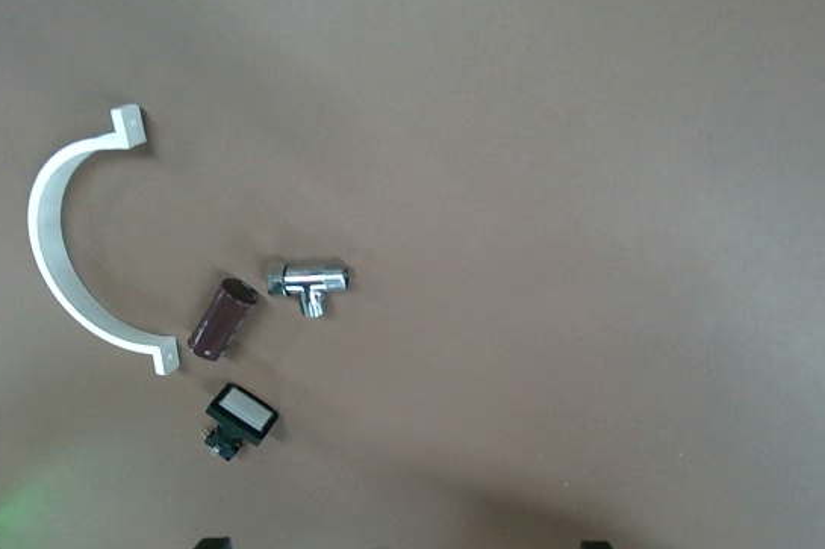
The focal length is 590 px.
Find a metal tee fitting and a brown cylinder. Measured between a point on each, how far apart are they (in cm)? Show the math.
Metal tee fitting: at (309, 283), depth: about 42.7 cm
Brown cylinder: at (220, 318), depth: about 43.8 cm
Offset in the image plane: about 7.4 cm
Depth offset = 43.8 - 42.7 = 1.1 cm
Total distance = sqrt(offset in the image plane^2 + depth offset^2) = sqrt(7.4^2 + 1.1^2) = 7.5 cm
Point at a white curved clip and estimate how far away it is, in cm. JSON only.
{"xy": [49, 242], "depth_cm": 43.8}
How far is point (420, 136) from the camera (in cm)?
39.8
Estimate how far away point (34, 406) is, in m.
0.516
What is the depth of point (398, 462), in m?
0.502
